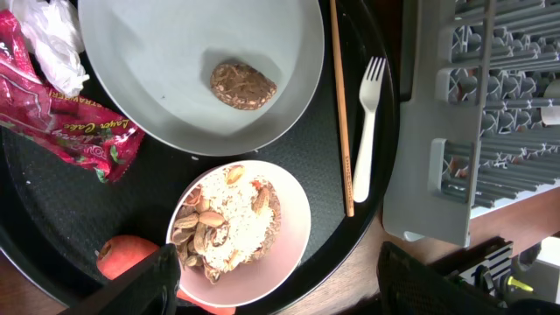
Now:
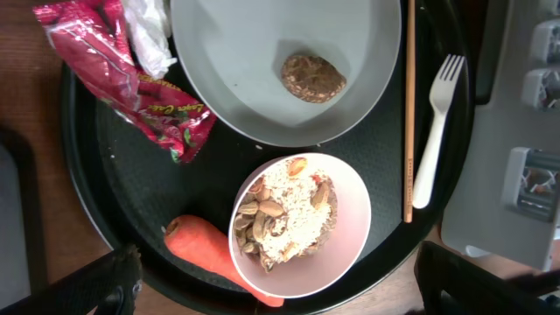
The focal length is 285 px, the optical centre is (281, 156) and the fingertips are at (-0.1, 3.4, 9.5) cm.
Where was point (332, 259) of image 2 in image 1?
[279, 261]
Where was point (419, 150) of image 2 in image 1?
[354, 149]
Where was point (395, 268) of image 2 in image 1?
[342, 261]
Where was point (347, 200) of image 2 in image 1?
[288, 203]
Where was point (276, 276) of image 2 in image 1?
[223, 285]
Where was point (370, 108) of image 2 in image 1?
[302, 111]
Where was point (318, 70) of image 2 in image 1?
[246, 79]
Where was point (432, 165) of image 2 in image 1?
[368, 161]
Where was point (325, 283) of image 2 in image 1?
[273, 285]
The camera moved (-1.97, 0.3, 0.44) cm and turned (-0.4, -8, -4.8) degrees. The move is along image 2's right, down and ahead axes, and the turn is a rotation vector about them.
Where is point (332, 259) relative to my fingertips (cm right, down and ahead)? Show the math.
Same point in image 1: (279, 261)
Lens distortion: small
Without the rotation = (279, 261) rotated by (0.4, 8, 4.8) degrees = (310, 261)
Parallax in x = 310 - 332 = -22 px
Pixels from centre = 310 - 281 = 29 px
Depth = (focal length * move right - pixels from centre * move ahead) / parallax = (285 * (-1.97) - 29 * 0.44) / (-22) = (-561.45 - 12.76) / (-22) = -574.21 / (-22) = 26.1 cm
Right of the camera = (x - centre x) * depth / focal length = (332 - 281) * 26.1 / 285 = 4.7 cm
Down from the camera = (y - centre y) * depth / focal length = (259 - 156) * 26.1 / 285 = 9.4 cm
From the fingertips = (right, down, depth) - fingertips = (4.7, 9.4, 26.1) - (-0.1, 3.4, 9.5) = (4.8, 6.0, 16.6) cm
Would the fingertips close on that exact spot? no
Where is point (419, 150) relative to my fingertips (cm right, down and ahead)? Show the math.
Same point in image 1: (354, 149)
Lens distortion: small
Without the rotation = (354, 149) rotated by (0.4, 8, 4.8) degrees = (399, 155)
Parallax in x = 399 - 419 = -20 px
Pixels from centre = 399 - 281 = 118 px
Depth = (focal length * move right - pixels from centre * move ahead) / parallax = (285 * (-1.97) - 118 * 0.44) / (-20) = (-561.45 - 51.92) / (-20) = -613.37 / (-20) = 30.7 cm
Right of the camera = (x - centre x) * depth / focal length = (419 - 281) * 30.7 / 285 = 14.9 cm
Down from the camera = (y - centre y) * depth / focal length = (150 - 156) * 30.7 / 285 = -0.6 cm
From the fingertips = (right, down, depth) - fingertips = (14.9, -0.6, 30.7) - (-0.1, 3.4, 9.5) = (15.0, -4.0, 21.2) cm
Would the fingertips close on that exact spot? no
